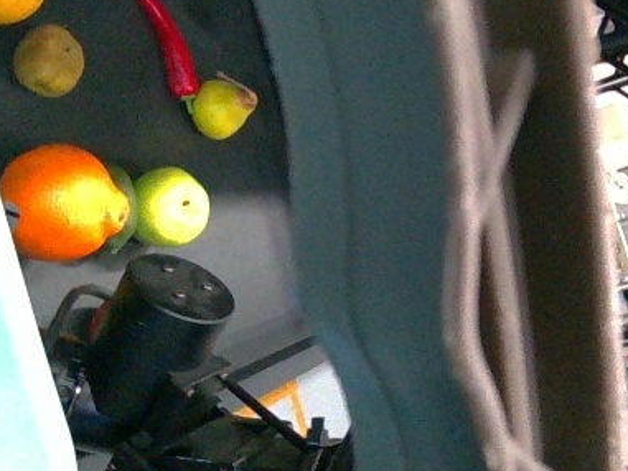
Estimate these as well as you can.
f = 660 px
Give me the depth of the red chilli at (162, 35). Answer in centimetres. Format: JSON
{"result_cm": 75.5}

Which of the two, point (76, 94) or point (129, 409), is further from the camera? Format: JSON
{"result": "point (76, 94)"}

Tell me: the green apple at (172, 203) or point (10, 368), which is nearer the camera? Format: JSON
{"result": "point (10, 368)"}

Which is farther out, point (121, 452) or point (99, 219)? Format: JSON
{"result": "point (99, 219)"}

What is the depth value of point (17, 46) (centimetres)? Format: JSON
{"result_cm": 57.4}

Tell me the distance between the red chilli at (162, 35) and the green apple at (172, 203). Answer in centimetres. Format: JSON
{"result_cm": 23.9}

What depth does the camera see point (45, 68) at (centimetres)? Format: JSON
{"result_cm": 56.6}

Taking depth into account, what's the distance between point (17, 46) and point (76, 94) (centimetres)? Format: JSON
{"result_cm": 6.9}

